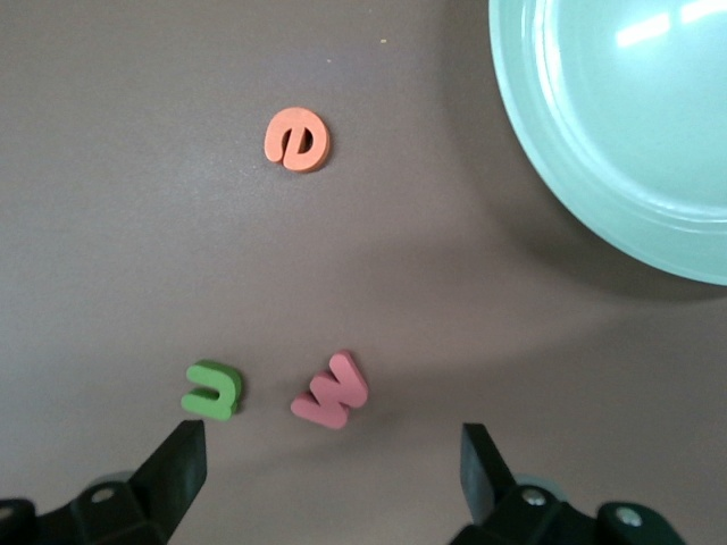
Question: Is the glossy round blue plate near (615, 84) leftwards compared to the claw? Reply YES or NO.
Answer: NO

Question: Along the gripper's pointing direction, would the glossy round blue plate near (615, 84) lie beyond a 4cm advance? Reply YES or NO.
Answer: NO

